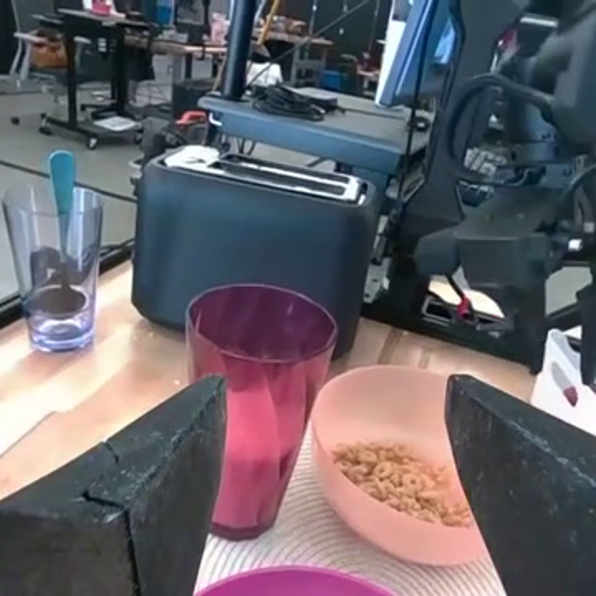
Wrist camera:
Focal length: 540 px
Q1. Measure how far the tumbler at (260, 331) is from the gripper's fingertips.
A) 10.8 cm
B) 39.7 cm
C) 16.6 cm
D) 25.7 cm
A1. D)

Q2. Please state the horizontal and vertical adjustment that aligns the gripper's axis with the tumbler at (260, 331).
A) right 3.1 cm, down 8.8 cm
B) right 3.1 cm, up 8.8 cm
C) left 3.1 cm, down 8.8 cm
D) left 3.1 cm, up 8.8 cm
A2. C)

